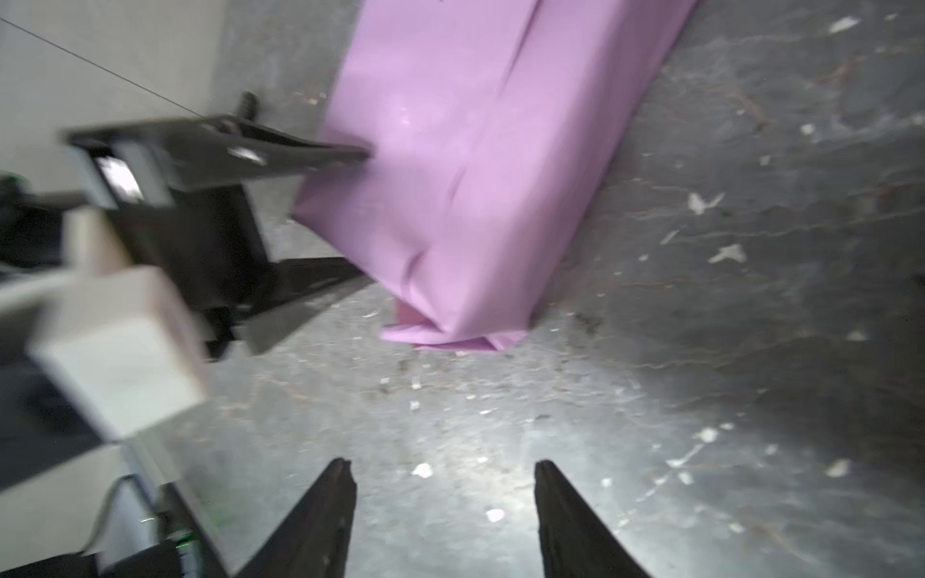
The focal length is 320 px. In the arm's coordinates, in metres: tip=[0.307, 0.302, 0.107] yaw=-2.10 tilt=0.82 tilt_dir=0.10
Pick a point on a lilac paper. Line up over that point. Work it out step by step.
Lilac paper: at (489, 95)
Where the gripper would land: (535, 415)
Gap right in the picture ≈ 0.012 m, after correcting for the viewing angle (in raw pixels, the point is left of the landing spot)
Gap up in the picture ≈ 0.122 m
Picture right, in the arm's axes = (cos(yaw), sin(yaw)) = (cos(-2.10), sin(-2.10)) = (-0.505, -0.863)
Picture up, in the arm's axes = (-sin(yaw), cos(yaw)) = (0.863, -0.505)
Move = gap right × picture right + gap up × picture up = 0.012 × (-0.505, -0.863) + 0.122 × (0.863, -0.505) = (0.099, -0.072) m
New position = tip + move = (0.307, 0.302) + (0.099, -0.072) = (0.406, 0.230) m
Distance to move = √(0.099² + (-0.072)²) = 0.122 m
Lined up before moving (within 0.02 m)? 0.122 ≥ 0.02, so no
